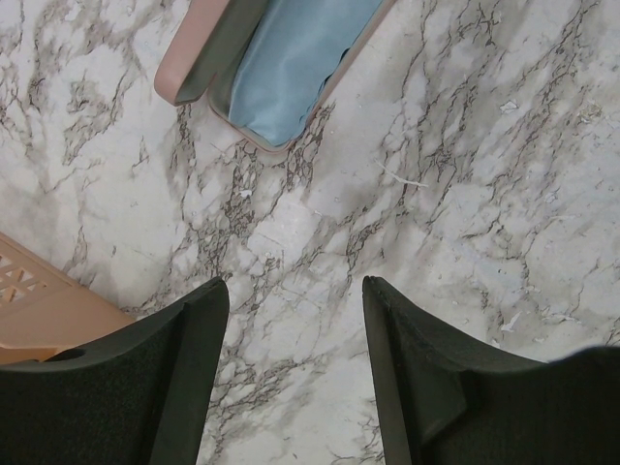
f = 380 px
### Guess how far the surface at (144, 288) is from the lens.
Its depth is about 32.3 centimetres.

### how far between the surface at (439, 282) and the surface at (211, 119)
~20.9 centimetres

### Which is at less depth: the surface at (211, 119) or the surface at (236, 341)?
I'd say the surface at (211, 119).

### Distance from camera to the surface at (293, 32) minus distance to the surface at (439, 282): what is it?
-3.8 centimetres.

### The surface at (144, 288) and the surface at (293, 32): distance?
23.3 centimetres

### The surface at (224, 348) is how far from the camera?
Roughly 32.7 centimetres.

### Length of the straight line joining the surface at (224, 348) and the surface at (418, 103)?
24.9 centimetres

